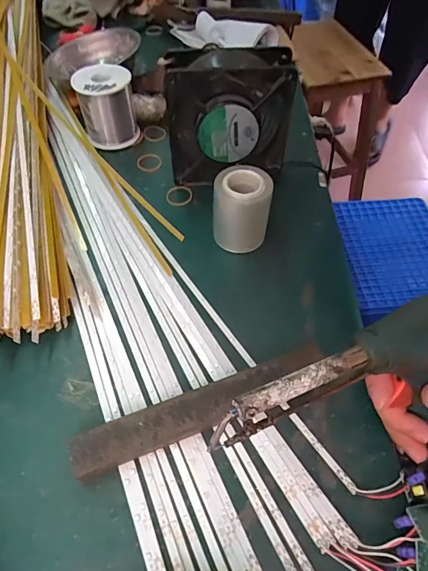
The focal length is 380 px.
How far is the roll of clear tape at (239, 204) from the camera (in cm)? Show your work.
Edge pixels: (242, 165), (242, 254)
Actual span ≈ 8.6 cm
Span in the image = 254 − 165 = 89 px
Depth = focal length × actual span ÷ span in the image = 380 × 8.6 ÷ 89 = 36.7 cm
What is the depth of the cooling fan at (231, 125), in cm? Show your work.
Edge pixels: (210, 49), (210, 186)
Actual span ≈ 14.1 cm
Span in the image = 186 − 49 = 137 px
Depth = focal length × actual span ÷ span in the image = 380 × 14.1 ÷ 137 = 39.1 cm
